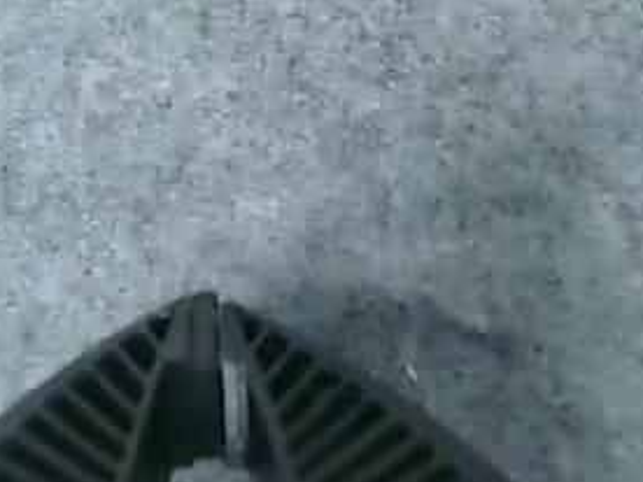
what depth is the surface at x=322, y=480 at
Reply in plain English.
About 10.0cm.

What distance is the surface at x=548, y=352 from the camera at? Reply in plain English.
The surface at x=548, y=352 sits about 18.2cm away.

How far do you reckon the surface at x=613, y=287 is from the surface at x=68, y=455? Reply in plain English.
Around 11.3cm.

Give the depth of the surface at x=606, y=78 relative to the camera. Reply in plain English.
Somewhere near 20.3cm.

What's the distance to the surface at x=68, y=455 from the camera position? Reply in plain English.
Roughly 10.4cm.

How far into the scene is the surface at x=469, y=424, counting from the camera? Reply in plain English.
The camera is 17.6cm from the surface at x=469, y=424.

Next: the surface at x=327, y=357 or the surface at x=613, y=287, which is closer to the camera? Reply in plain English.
It's the surface at x=327, y=357.

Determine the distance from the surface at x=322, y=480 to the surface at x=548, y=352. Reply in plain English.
I'd say 9.0cm.

